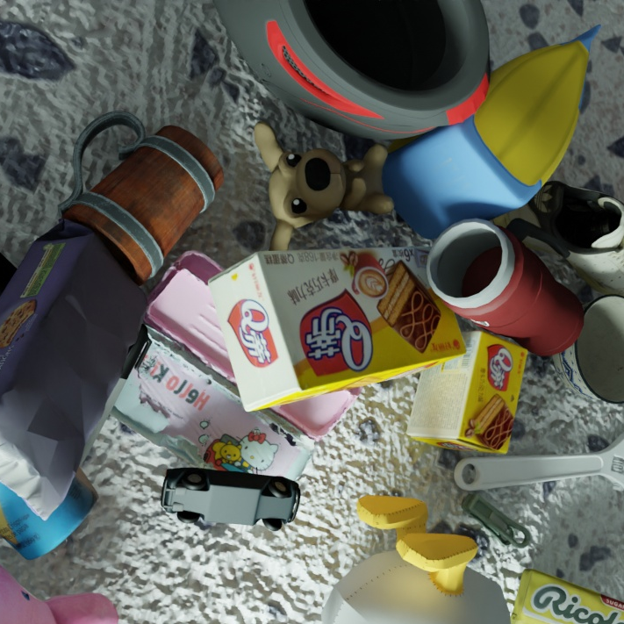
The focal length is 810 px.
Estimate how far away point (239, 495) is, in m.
0.644
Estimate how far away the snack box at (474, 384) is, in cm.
77.0
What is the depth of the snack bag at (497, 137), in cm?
76.3
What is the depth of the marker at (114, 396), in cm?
62.9
